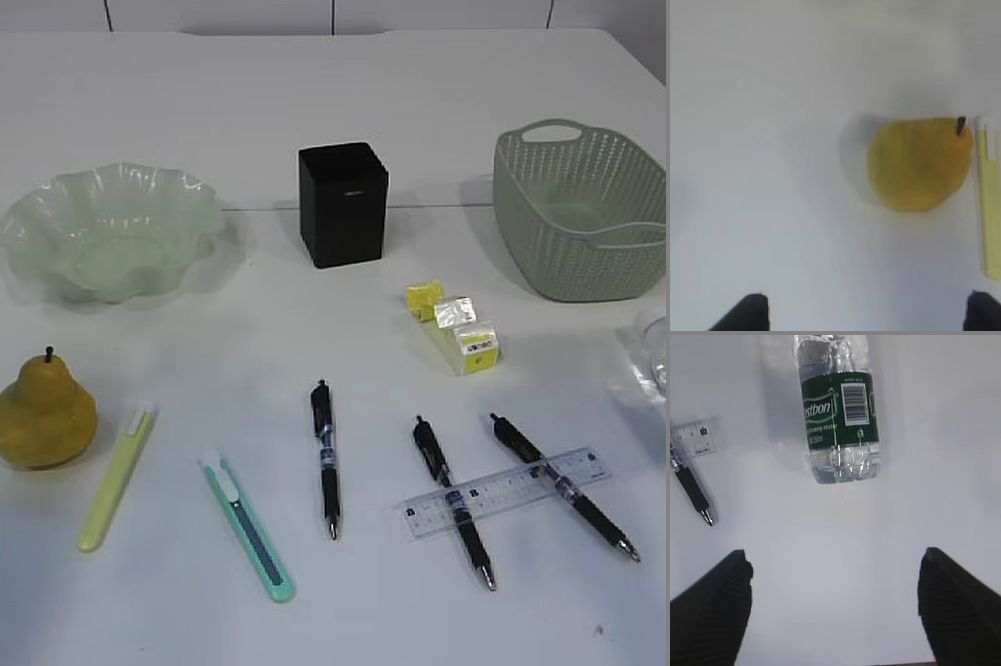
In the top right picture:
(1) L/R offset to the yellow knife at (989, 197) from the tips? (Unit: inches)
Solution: Right by 3.9 inches.
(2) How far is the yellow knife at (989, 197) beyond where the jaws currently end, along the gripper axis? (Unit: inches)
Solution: Approximately 9.3 inches.
